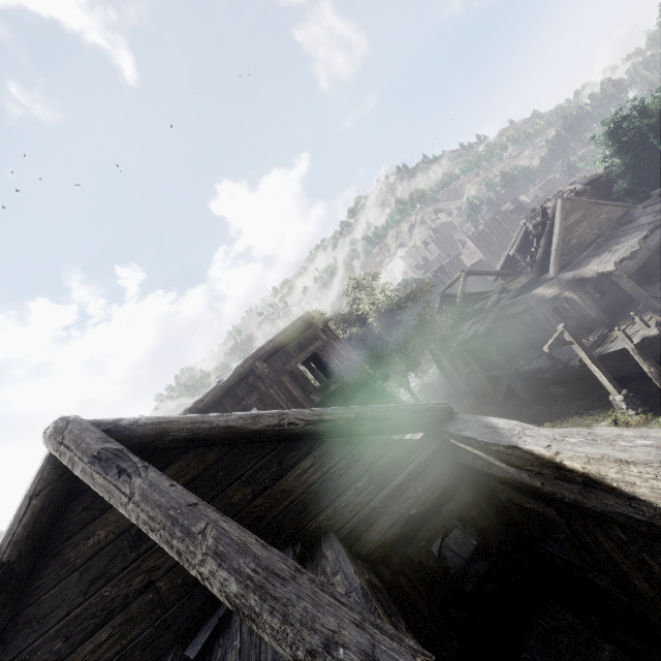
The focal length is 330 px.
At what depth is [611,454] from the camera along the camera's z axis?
2.58 m

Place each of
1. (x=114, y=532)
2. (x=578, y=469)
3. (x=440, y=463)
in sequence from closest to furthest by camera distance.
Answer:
(x=578, y=469), (x=114, y=532), (x=440, y=463)

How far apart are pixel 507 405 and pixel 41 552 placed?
22970 mm

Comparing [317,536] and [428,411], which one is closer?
[317,536]

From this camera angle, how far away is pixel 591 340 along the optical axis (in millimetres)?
15500

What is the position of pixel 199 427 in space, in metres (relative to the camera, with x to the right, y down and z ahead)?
(-1.73, 1.28, 4.38)

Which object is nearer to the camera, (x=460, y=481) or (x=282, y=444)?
(x=282, y=444)

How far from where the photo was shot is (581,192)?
26.8 meters

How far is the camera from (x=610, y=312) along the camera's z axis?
16266 mm

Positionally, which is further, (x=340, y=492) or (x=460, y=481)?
(x=460, y=481)

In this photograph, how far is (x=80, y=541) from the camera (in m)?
4.04

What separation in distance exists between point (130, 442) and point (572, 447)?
4884mm

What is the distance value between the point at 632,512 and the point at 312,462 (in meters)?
3.38

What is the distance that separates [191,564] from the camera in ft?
8.01

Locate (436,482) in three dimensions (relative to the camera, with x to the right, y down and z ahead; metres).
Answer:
(1.59, 2.28, 4.96)

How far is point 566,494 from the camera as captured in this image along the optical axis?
329 centimetres

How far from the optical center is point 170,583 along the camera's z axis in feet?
13.4

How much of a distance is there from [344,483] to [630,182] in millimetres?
32433

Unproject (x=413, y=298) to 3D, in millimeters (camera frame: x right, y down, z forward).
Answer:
(6085, -2305, 24188)

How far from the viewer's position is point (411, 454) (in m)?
4.93

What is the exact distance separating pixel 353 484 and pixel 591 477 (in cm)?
281

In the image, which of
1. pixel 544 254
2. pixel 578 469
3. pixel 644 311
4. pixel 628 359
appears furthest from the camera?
pixel 544 254

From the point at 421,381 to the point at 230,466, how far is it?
1957 inches
